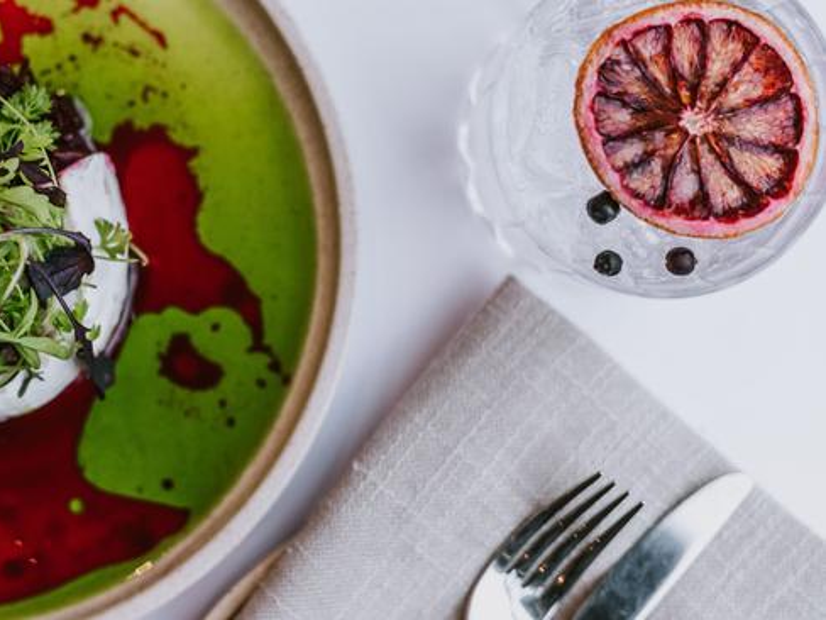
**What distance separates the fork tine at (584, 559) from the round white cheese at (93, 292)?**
7.0 inches

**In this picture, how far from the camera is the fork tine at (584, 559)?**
23.7 inches

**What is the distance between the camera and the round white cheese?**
23.4 inches

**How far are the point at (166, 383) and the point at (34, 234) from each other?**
3.4 inches

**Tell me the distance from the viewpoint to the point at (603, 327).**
24.8 inches

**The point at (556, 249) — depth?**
23.4 inches

